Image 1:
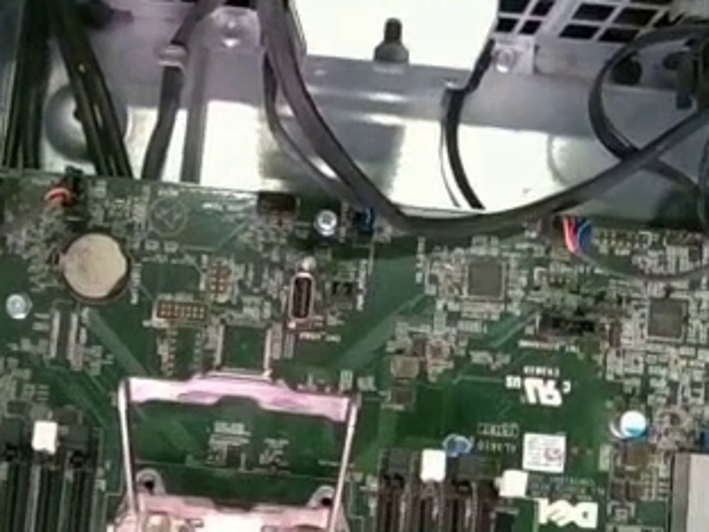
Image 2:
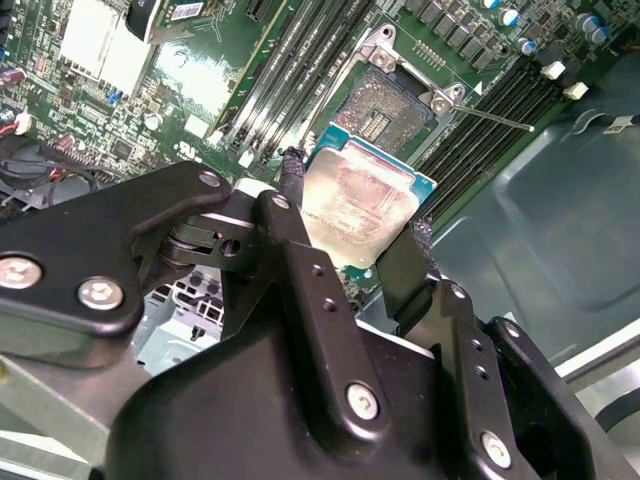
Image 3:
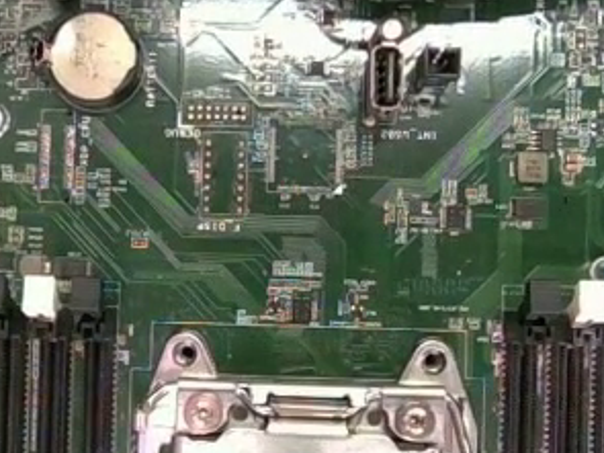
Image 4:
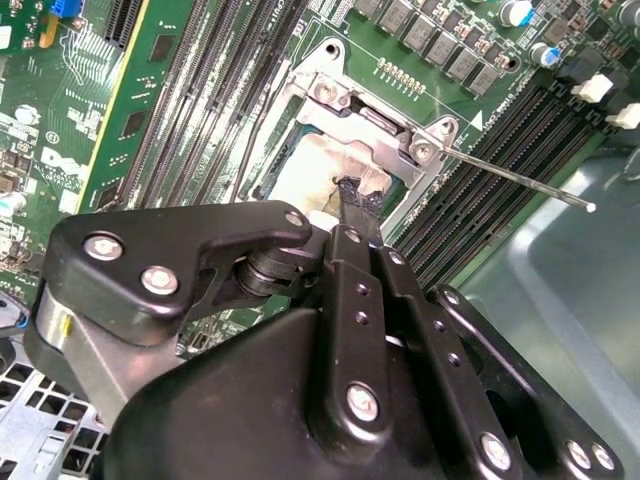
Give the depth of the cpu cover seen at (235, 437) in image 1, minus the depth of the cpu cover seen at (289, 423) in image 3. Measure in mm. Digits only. 99
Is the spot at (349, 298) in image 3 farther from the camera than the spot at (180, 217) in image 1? Nope
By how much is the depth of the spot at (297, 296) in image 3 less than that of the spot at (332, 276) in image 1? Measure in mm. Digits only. 104
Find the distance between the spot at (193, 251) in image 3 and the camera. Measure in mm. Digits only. 184
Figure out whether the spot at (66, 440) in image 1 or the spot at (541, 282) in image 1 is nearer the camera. spot at (66, 440) in image 1
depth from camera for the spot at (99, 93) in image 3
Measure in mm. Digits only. 180
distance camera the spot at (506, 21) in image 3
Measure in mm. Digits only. 192
